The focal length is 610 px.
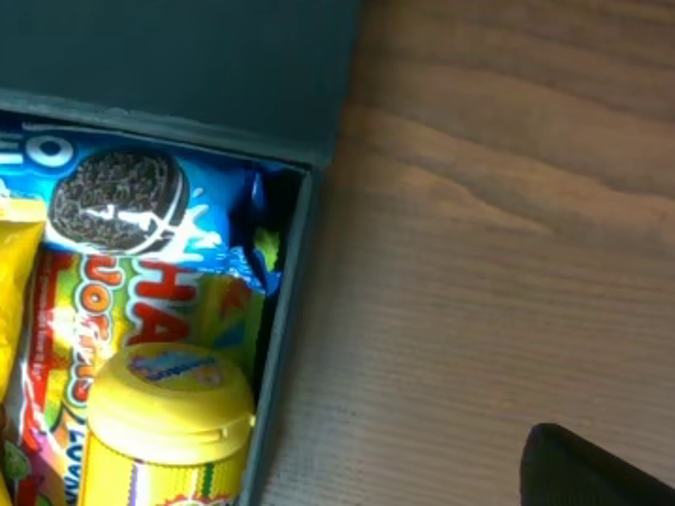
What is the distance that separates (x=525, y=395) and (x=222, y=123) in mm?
171

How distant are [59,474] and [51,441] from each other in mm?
15

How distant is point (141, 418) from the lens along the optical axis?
18.1 centimetres

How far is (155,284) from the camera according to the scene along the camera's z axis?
0.733 feet

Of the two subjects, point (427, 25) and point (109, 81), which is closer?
point (109, 81)

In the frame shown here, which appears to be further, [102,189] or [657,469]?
[657,469]

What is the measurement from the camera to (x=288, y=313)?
6.36 inches

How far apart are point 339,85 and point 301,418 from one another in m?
0.15

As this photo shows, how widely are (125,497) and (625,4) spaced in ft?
0.76

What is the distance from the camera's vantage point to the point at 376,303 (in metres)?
0.24

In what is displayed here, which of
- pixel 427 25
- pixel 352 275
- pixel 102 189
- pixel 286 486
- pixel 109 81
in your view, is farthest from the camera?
pixel 286 486

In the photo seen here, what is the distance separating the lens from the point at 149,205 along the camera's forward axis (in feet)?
0.61

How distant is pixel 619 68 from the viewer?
226mm

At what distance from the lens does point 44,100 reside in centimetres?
14.4

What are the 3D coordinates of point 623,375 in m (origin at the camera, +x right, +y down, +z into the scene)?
(0.107, 0.047, 0.253)

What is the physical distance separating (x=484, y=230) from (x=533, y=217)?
0.058ft

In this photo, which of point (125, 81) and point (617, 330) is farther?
point (617, 330)

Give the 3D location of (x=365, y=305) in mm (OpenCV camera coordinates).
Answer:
(10, 21, 244)

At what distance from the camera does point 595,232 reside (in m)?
0.24

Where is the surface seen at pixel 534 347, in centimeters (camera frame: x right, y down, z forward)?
(7.4, 3.6, 24.9)

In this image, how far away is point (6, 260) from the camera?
18.6cm

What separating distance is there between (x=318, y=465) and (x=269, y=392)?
0.361 ft

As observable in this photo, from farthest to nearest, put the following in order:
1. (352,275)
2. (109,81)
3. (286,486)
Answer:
(286,486) → (352,275) → (109,81)
